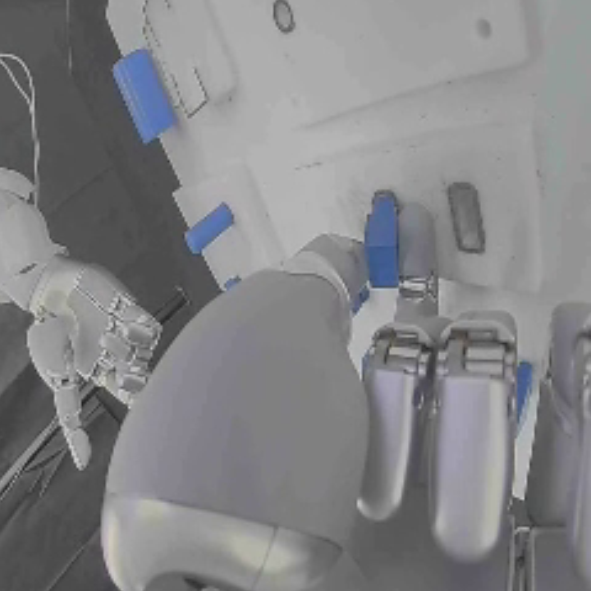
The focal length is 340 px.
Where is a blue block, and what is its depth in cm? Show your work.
Location: (144, 94)
Endpoints: (128, 57), (160, 131)
Apparent size = √((160 − 128)² + (131 − 57)²) = 81 px
Real size ≈ 5.4 cm
Depth = focal length × real size ÷ apparent size = 340 × 5.4 ÷ 81 = 22.7 cm
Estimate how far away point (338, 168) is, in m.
0.145
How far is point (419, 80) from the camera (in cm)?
9.9
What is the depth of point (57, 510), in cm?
76.7
